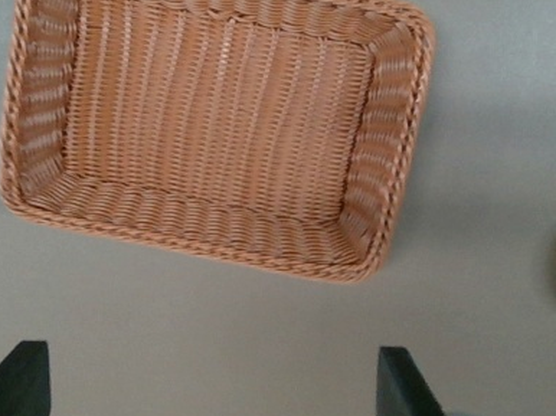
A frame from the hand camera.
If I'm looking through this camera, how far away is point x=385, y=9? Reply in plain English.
The camera is separated from point x=385, y=9 by 44.8 centimeters.

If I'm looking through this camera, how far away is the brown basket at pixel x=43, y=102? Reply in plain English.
The camera is separated from the brown basket at pixel x=43, y=102 by 48.8 centimeters.

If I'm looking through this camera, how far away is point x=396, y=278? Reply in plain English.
The camera is separated from point x=396, y=278 by 57.5 centimeters.

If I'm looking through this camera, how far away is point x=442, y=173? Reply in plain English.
The camera is separated from point x=442, y=173 by 55.0 centimeters.

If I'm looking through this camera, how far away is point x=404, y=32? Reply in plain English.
The camera is separated from point x=404, y=32 by 46.2 centimeters.

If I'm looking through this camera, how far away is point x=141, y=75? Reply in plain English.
The camera is separated from point x=141, y=75 by 51.1 centimeters.

